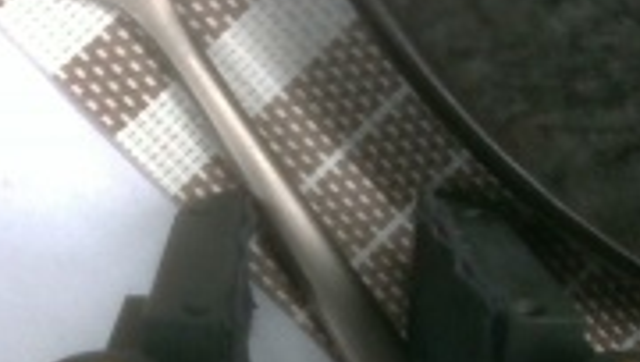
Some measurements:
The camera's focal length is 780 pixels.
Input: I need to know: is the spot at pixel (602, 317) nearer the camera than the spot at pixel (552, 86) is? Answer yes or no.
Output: no
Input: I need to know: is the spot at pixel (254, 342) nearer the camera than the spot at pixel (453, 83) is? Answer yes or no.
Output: no
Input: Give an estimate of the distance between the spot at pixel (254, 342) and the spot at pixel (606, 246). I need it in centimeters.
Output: 5.0
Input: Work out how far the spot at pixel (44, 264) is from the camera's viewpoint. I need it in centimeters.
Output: 10.6
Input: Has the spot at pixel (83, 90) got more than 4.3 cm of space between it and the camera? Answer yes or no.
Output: yes
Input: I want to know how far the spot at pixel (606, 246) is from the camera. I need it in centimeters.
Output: 9.3
